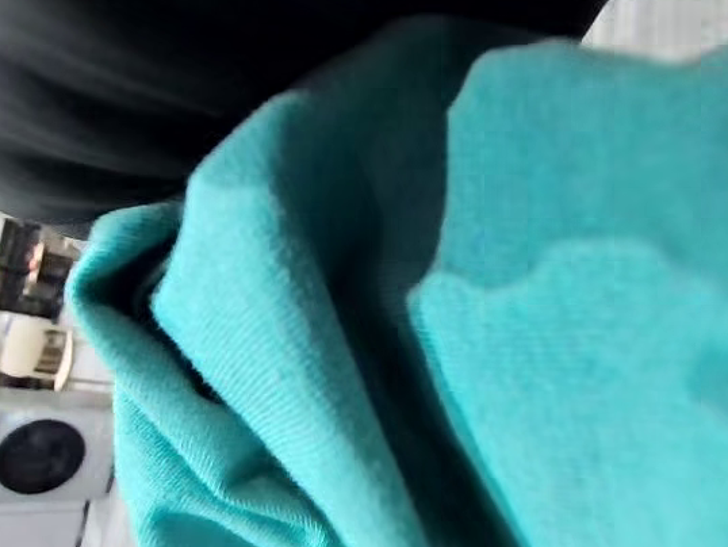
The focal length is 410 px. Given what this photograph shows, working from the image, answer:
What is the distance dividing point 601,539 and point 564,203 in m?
0.034

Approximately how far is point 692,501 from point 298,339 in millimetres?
40

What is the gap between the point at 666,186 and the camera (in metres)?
0.040

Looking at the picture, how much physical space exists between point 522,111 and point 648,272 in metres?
0.020

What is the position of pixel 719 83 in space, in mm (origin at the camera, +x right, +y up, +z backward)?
(32, 17, -39)

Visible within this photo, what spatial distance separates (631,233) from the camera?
41 millimetres

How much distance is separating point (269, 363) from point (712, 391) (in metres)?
0.043

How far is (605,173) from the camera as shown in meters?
0.042

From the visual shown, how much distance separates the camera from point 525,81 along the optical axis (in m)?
0.043

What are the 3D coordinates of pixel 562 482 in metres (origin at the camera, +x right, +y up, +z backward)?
(0.020, -0.021, -0.042)

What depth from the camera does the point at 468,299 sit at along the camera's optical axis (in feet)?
0.144

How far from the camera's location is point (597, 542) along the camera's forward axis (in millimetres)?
40

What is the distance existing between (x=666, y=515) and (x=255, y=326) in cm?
4.4

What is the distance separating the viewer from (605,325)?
0.041 m

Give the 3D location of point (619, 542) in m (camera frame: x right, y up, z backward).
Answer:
(0.025, -0.026, -0.040)

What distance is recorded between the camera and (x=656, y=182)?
40 mm

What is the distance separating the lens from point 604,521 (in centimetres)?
4.0
